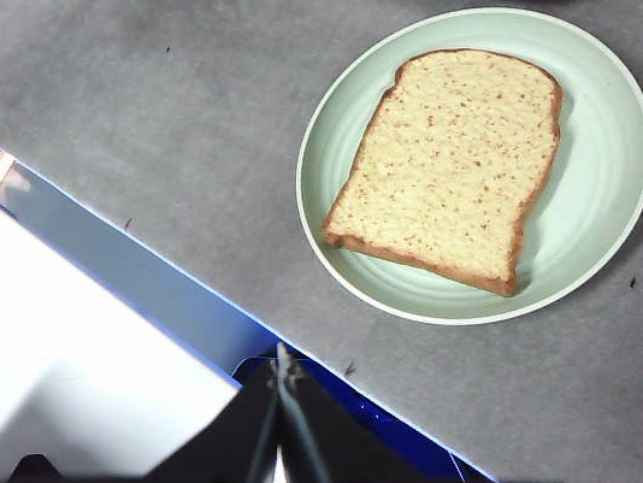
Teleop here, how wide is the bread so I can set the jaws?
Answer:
10.9cm
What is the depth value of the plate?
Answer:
35.9cm
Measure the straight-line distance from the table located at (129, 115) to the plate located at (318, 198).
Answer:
20.6cm
